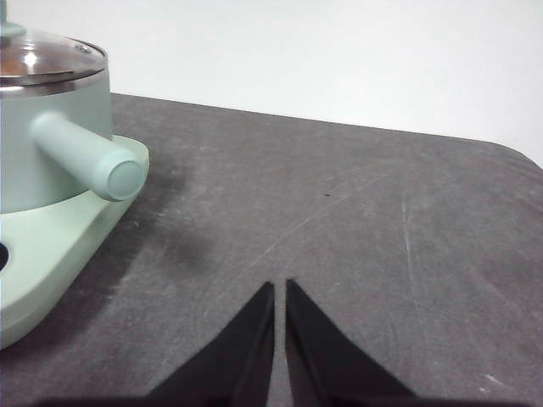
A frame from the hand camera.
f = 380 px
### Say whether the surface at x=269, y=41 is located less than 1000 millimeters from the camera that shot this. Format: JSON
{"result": true}

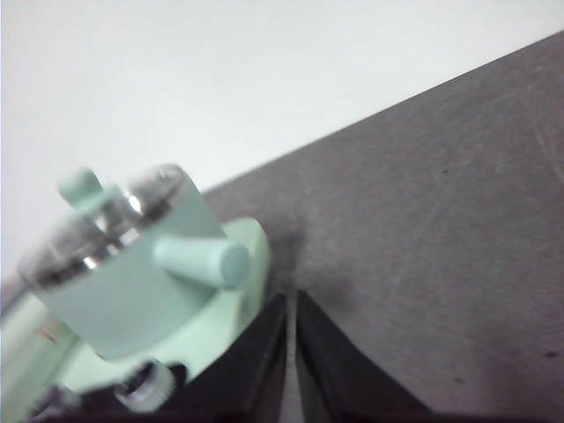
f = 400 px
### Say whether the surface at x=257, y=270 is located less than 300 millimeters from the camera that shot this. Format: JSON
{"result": false}

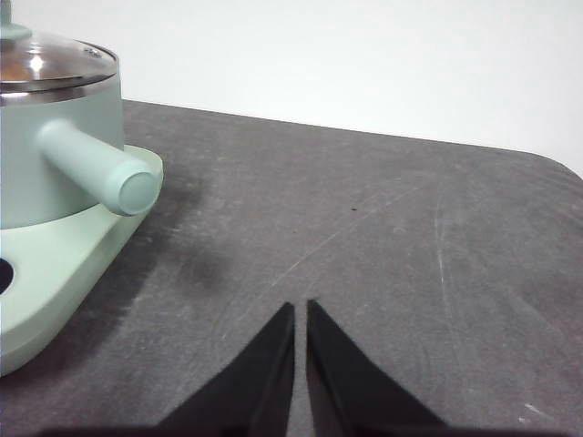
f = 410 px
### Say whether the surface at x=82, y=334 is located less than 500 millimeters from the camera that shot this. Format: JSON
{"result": true}

